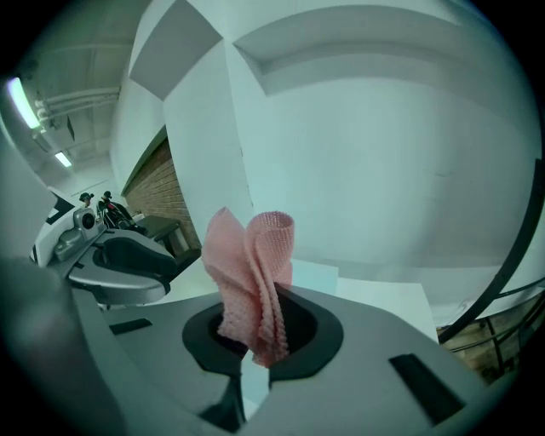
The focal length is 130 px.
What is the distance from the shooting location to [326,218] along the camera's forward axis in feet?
1.51

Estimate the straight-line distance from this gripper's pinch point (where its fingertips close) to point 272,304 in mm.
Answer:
31

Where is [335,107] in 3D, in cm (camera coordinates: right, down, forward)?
(19.3, -33.5, 29.3)

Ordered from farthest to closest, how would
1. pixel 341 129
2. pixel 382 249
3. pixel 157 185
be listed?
pixel 157 185 > pixel 382 249 > pixel 341 129

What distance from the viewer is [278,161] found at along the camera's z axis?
17.65 inches

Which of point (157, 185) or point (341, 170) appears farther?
point (157, 185)

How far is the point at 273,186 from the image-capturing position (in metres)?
0.49

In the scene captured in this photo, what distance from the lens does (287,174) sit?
45.7cm

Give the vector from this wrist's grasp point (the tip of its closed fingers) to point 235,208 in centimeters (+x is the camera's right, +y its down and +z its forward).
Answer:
(-10.5, -8.4, 28.5)

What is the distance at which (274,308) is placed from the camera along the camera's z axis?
0.08 meters

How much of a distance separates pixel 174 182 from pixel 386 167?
127.6 cm

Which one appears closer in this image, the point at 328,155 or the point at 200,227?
the point at 328,155

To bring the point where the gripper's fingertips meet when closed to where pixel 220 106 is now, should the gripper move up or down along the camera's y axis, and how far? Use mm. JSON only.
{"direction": "up", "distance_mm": 344}

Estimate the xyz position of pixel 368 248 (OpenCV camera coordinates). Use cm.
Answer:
(38.1, 11.8, 42.7)

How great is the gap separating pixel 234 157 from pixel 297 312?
344mm

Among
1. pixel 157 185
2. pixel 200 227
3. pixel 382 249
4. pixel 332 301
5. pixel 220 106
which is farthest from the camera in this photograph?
pixel 157 185

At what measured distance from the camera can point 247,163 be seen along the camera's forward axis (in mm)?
319

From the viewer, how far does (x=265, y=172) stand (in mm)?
413

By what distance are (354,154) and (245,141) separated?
0.33 metres

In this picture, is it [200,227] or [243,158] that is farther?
[200,227]

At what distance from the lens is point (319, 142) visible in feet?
1.19

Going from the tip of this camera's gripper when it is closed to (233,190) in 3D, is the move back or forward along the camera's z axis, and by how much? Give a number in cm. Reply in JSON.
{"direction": "forward", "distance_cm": 25.6}

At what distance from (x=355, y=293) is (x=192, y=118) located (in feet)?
2.31

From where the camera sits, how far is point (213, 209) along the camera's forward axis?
0.45m

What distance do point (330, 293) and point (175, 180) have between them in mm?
1158

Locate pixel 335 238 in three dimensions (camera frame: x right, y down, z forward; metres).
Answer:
(0.256, 0.082, 0.474)

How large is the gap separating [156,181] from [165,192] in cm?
23.3
